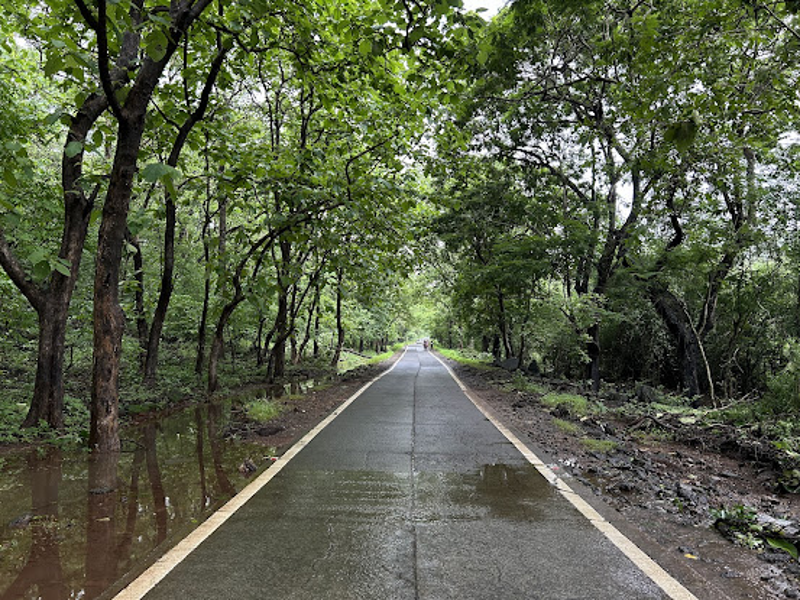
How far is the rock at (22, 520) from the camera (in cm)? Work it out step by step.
Endpoints: (9, 526), (32, 516)
Real size ≈ 22.2 cm
Apparent size = √((32 - 9)² + (526 - 516)²) = 25 px
Focal length ≈ 490 px
Distance from the camera = focal length × real size / apparent size = 490 × 22.2 / 25 = 435.1 cm
